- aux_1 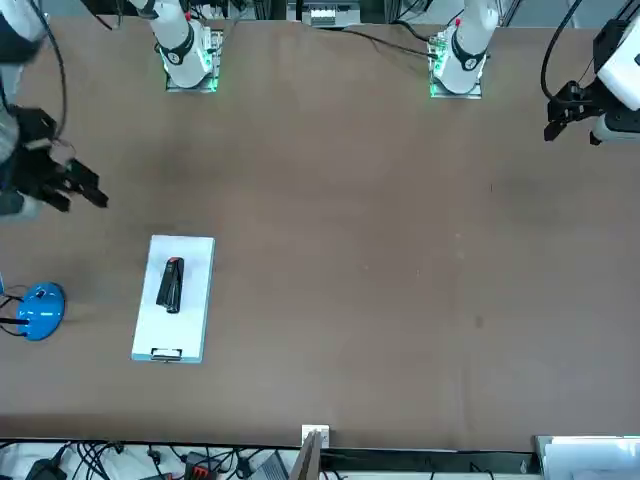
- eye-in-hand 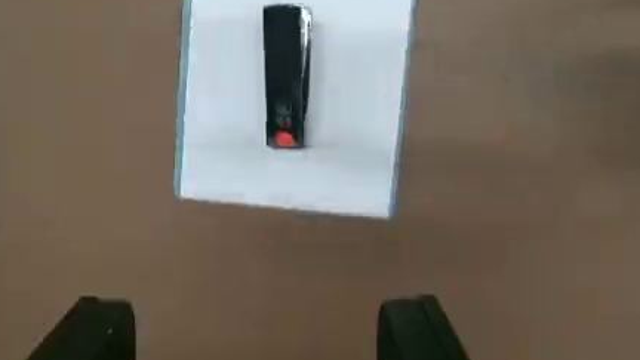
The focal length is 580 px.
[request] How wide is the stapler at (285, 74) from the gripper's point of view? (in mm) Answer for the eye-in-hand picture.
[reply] 40
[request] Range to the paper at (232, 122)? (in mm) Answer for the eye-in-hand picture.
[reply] 569
